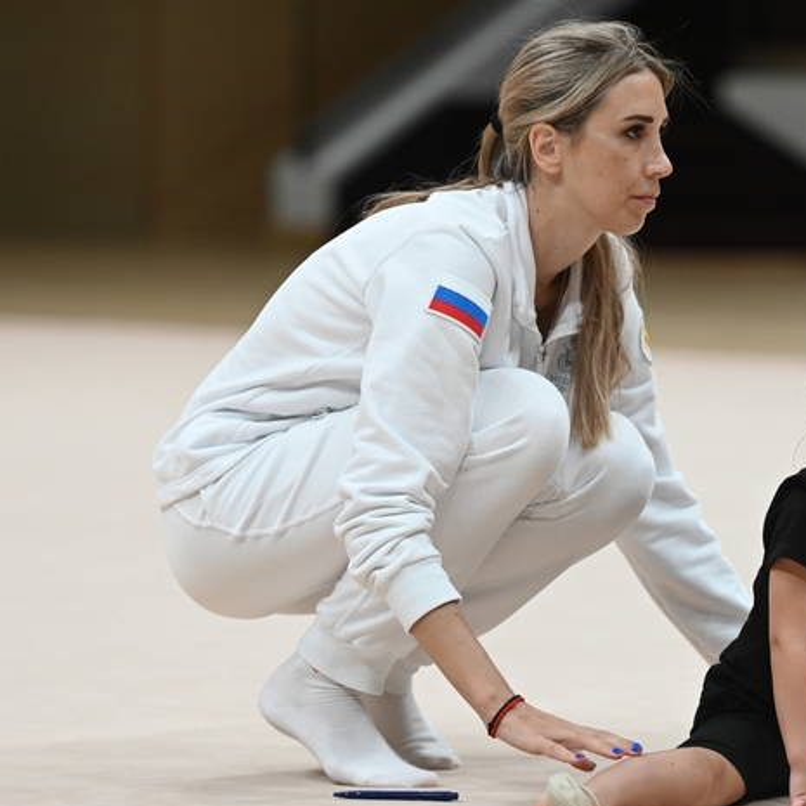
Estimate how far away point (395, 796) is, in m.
4.53
